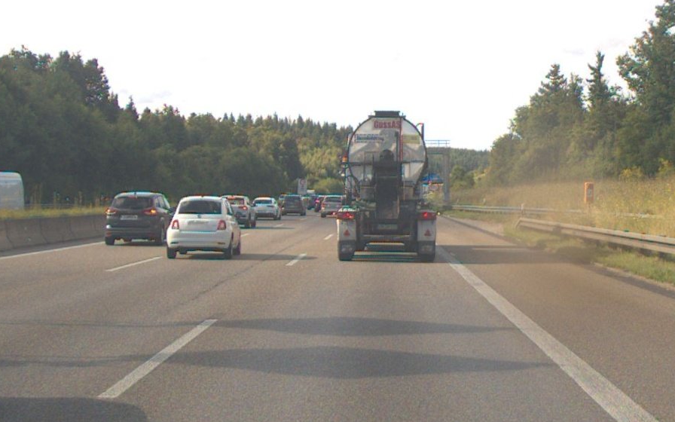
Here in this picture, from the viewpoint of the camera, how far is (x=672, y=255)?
85.8 feet

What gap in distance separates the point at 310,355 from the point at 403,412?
3.39 m

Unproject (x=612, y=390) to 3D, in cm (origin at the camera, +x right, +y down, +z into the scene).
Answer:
(221, 138, 972)

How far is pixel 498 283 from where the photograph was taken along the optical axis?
72.0ft

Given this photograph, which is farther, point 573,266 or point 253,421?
point 573,266

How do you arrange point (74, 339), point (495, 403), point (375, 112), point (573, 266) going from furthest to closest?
point (375, 112)
point (573, 266)
point (74, 339)
point (495, 403)

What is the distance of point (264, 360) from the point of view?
11.7 metres

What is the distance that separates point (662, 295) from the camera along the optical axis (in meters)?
19.5

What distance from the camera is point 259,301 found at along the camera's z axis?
59.4 ft

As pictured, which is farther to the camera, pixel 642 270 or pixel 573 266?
pixel 573 266

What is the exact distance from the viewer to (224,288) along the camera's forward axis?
806 inches

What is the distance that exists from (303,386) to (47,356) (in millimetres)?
3223

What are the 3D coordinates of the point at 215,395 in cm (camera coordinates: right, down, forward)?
(-95, 138, 965)

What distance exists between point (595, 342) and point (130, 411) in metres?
5.96

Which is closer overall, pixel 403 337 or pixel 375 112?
pixel 403 337

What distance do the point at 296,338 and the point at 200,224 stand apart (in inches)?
636

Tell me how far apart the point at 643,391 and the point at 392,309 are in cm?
752

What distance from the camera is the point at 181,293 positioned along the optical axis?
63.7ft

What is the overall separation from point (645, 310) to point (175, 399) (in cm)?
929

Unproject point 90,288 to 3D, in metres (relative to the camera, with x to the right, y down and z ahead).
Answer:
(-4.09, 1.24, 20.48)

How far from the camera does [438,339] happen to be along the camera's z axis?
13.3 m

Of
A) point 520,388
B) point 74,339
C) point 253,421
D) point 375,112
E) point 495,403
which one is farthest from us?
point 375,112

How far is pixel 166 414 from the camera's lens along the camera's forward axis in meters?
8.79
